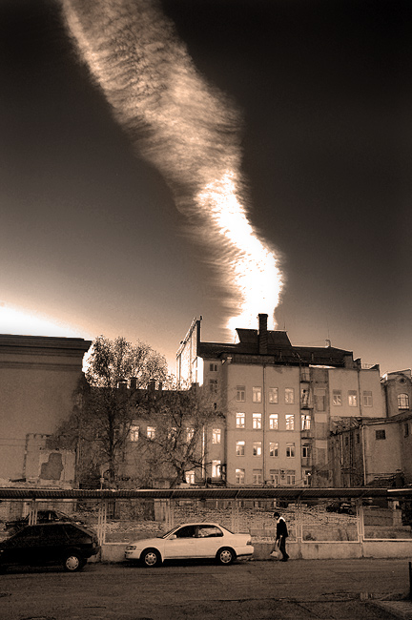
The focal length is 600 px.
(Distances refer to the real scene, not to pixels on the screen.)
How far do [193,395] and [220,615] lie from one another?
42.2 metres

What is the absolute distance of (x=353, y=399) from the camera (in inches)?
2635

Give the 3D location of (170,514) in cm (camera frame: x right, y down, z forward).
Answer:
(-150, 860, 2531)

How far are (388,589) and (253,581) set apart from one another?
13.2 feet

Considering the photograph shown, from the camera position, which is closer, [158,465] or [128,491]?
[128,491]

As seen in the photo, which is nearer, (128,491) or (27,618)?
(27,618)

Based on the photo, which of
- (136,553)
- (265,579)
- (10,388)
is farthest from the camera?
(10,388)

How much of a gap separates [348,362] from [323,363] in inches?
203

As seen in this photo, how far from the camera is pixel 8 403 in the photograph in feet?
159

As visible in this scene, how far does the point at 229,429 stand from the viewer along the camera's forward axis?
6384 centimetres

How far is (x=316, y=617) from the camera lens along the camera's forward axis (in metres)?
13.0

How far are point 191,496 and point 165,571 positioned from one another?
4.71 metres

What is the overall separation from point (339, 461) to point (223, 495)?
39401 mm

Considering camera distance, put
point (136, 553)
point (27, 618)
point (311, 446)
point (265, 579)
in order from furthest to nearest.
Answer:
point (311, 446), point (136, 553), point (265, 579), point (27, 618)

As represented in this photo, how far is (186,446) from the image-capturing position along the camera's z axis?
182 ft

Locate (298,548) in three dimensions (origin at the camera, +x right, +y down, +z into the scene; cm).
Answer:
(374, 971, 2448)

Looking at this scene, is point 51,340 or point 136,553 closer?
point 136,553

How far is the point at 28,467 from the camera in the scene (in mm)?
47062

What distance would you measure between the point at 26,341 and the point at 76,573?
31656 mm

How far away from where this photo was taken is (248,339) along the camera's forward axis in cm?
7394

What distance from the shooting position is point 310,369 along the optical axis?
67.1 metres

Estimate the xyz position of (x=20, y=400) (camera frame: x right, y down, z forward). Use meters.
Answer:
(-14.97, 7.27, 48.59)

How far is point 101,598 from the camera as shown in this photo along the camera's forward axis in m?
15.2
